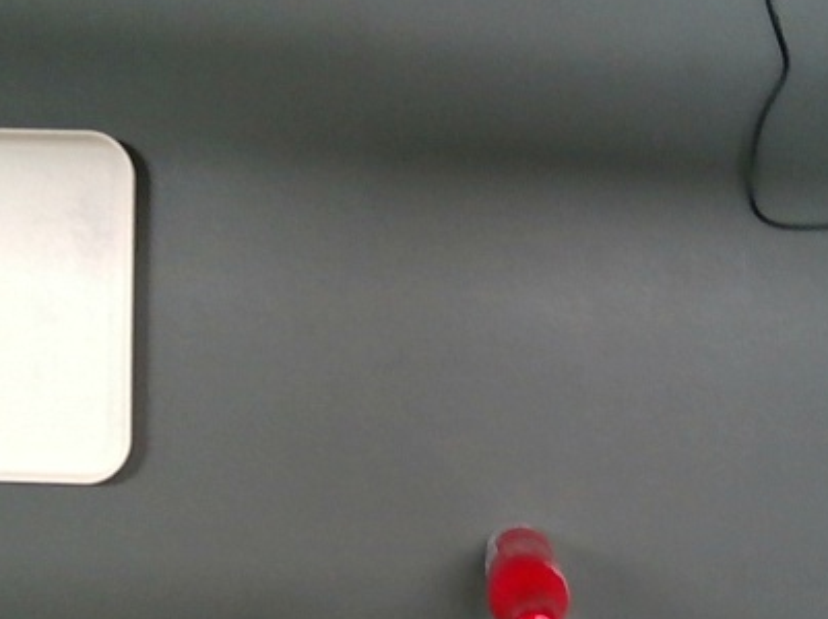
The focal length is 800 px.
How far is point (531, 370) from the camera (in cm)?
61.4
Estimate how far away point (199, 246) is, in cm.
60.8
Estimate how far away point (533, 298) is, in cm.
61.2
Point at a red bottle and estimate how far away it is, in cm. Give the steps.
Position in the image: (527, 582)
Opposite edges: (488, 594), (568, 594)
Size in pixels = 568 - 488 = 80 px
True size ≈ 5.0 cm
Depth = focal length * true size / size in pixels = 800 * 5.0 / 80 = 50.0 cm
